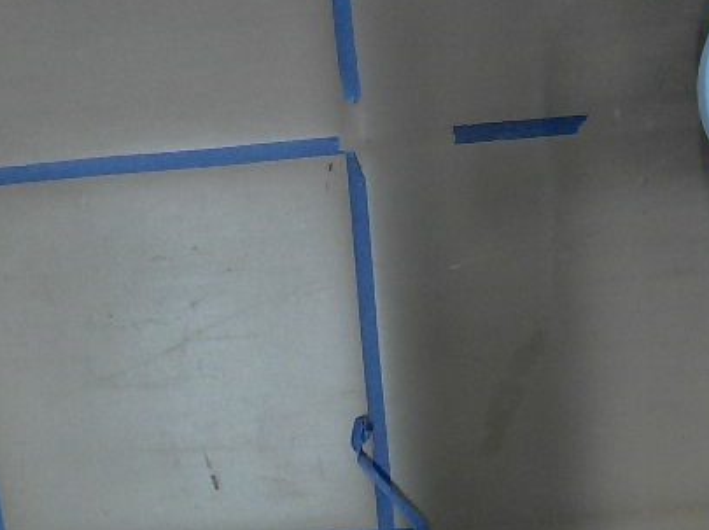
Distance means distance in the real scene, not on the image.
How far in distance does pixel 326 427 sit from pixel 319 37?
22.5 centimetres

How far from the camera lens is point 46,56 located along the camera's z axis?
45.3 centimetres

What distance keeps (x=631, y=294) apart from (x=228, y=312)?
0.766ft

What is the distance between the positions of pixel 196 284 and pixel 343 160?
0.365 feet

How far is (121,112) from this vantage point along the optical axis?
1.497 feet

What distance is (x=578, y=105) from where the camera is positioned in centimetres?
44.9

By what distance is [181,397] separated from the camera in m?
0.482

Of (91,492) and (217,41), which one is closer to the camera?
(217,41)

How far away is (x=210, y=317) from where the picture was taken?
18.65 inches

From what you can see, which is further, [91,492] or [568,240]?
[91,492]

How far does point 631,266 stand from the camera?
0.462 meters

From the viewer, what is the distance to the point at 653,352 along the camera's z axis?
1.540ft

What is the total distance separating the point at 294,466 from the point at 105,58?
259 mm

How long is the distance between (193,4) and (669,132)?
27.2cm

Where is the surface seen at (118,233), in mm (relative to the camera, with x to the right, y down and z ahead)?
(-135, -18, 467)

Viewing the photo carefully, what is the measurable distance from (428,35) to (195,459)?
0.925 ft

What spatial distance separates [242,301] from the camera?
47.2cm

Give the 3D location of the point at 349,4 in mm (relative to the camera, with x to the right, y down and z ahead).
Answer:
(-3, -142, 443)

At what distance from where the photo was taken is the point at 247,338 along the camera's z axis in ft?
1.559

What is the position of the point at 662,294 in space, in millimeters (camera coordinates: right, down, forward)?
(178, 17, 464)
